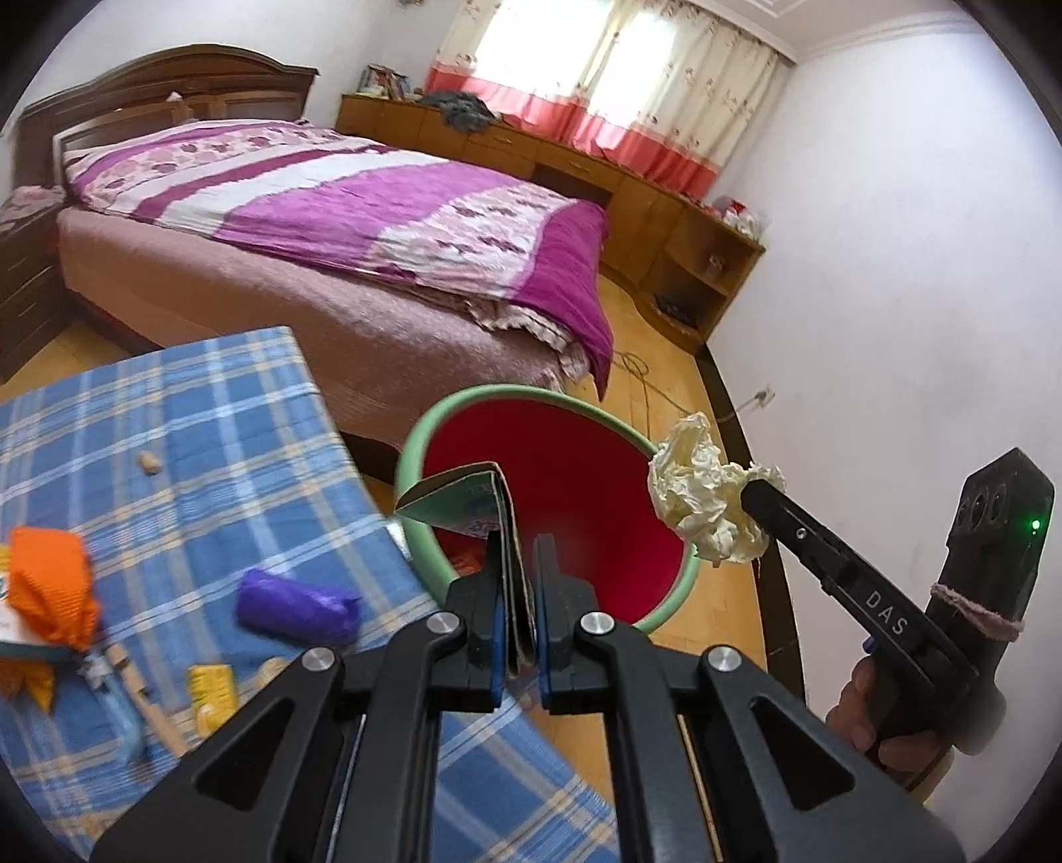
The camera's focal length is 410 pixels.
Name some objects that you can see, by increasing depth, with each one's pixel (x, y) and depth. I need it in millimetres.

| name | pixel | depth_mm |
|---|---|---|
| purple plastic package | [304, 613] | 182 |
| wooden cabinet | [682, 267] | 2306 |

